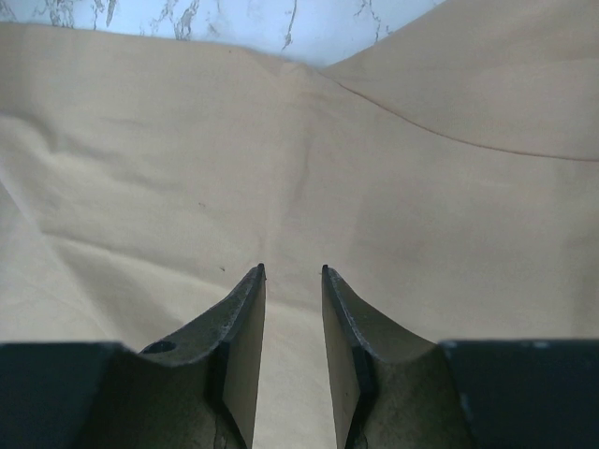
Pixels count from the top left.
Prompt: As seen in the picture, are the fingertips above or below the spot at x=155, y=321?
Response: above

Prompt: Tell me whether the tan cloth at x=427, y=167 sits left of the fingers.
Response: no

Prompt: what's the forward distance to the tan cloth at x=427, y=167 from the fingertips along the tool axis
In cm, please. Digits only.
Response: 7.1

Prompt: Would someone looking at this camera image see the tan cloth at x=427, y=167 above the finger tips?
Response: yes

